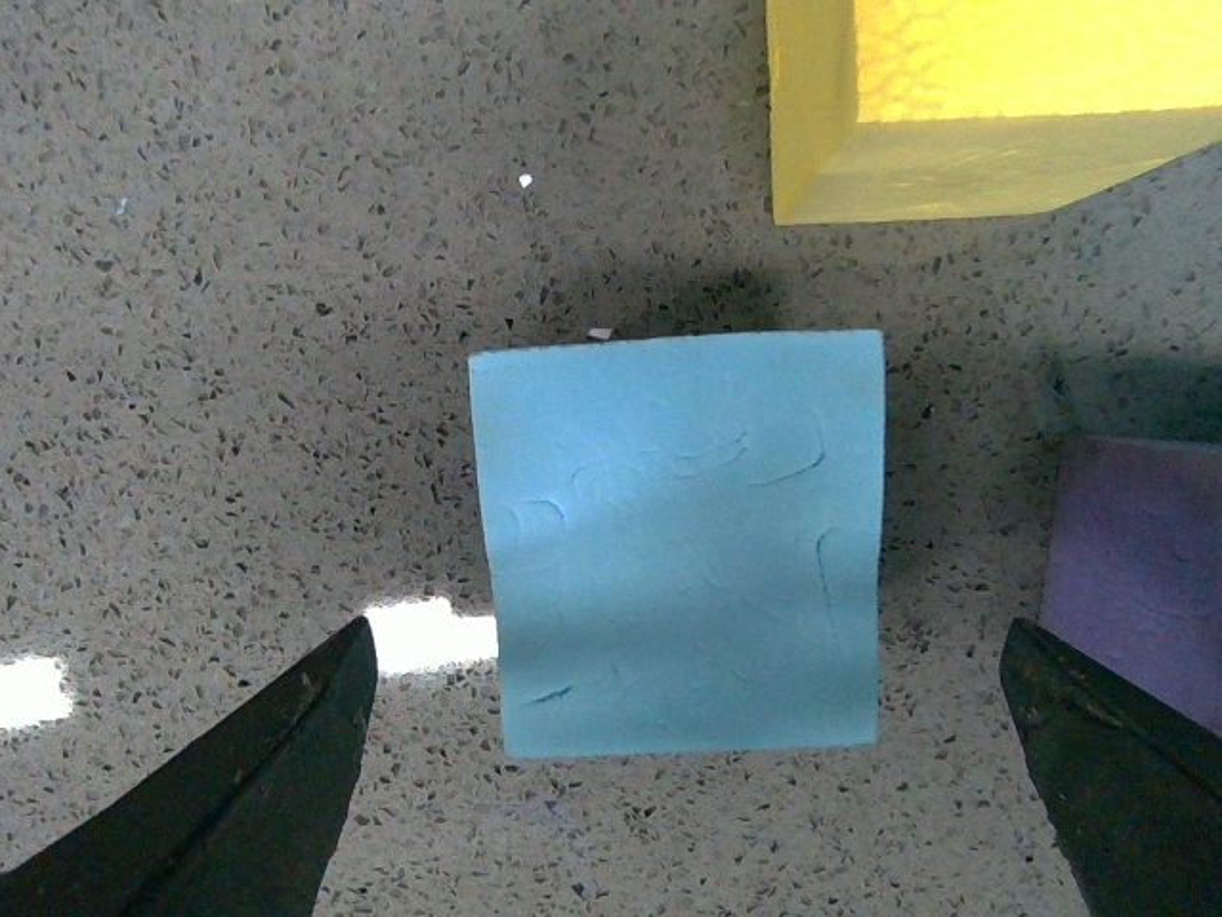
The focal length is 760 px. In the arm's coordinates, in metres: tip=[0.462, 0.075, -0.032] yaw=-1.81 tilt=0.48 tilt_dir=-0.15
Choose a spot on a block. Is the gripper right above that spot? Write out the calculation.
Block: at (680, 488)
Where the gripper would land: (669, 624)
Offset right in the image ≈ 0.001 m
Offset up in the image ≈ 0.020 m
Image right, in the arm's axes = (cos(yaw), sin(yaw)) = (cos(-1.81), sin(-1.81)) = (-0.237, -0.972)
Image up, in the arm's axes = (-sin(yaw), cos(yaw)) = (0.972, -0.237)
Move = offset right × image right + offset up × image up = 0.001 × (-0.237, -0.972) + 0.020 × (0.972, -0.237) = (0.019, -0.006) m
Target = tip + move = (0.462, 0.075) + (0.019, -0.006) = (0.481, 0.069) m
Length of the move = √(0.019² + (-0.006)²) = 0.01992 m
Lined up (within 0.02 m)? 0.01992 < 0.02, so yes
